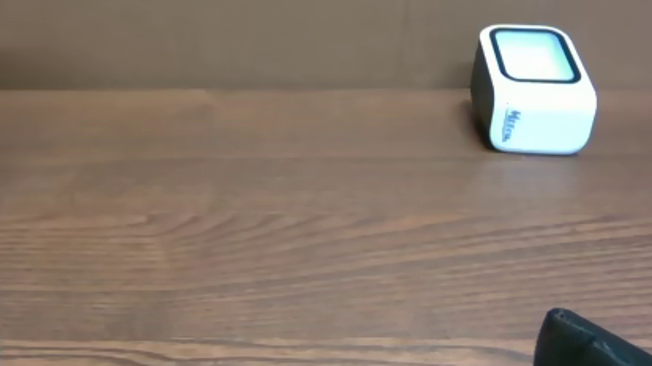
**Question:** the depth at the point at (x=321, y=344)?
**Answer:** approx. 30.2 cm

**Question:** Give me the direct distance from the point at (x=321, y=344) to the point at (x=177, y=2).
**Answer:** approx. 42.7 cm

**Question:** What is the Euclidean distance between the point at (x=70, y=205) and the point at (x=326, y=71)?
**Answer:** approx. 34.3 cm

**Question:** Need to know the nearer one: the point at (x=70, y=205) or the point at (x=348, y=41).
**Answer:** the point at (x=70, y=205)

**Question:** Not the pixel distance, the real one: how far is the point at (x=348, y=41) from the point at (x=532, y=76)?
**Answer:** approx. 20.7 cm

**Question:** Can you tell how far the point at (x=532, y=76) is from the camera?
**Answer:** approx. 49.6 cm

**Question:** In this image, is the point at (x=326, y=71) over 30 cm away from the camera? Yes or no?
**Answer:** yes

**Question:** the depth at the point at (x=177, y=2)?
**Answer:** approx. 55.8 cm

